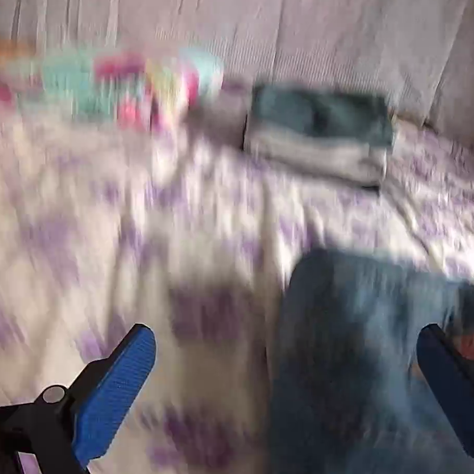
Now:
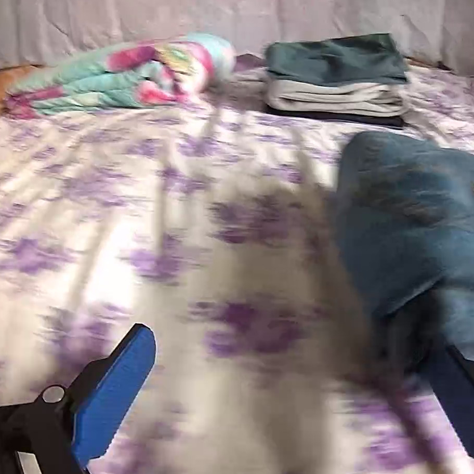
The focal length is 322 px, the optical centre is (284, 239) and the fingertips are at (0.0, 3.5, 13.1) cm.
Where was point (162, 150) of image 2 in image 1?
[125, 200]
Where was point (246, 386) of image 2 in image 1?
out of view
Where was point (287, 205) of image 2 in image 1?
[241, 298]
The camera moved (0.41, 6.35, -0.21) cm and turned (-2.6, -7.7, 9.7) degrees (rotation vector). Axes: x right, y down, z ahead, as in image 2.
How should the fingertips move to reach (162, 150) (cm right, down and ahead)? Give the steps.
Same point in image 1: (125, 200)
Lens distortion: too large to triangulate
Estimated depth ≈ 30.6 cm
Right of the camera ≈ -12.6 cm
Down from the camera ≈ -9.2 cm
From the fingertips = (right, down, depth) - fingertips = (-12.6, -9.2, 30.6) - (0.0, 3.5, 13.1) = (-12.6, -12.7, 17.5) cm
Between the fingers? no
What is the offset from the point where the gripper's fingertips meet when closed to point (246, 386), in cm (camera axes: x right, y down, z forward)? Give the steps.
Same point in image 1: out of view, so can't triangulate
Estimated depth ≈ 12.3 cm
Right of the camera ≈ -1.6 cm
Down from the camera ≈ 6.1 cm
From the fingertips = (right, down, depth) - fingertips = (-1.6, 6.1, 12.3) - (0.0, 3.5, 13.1) = (-1.6, 2.6, -0.8) cm
Between the fingers? no
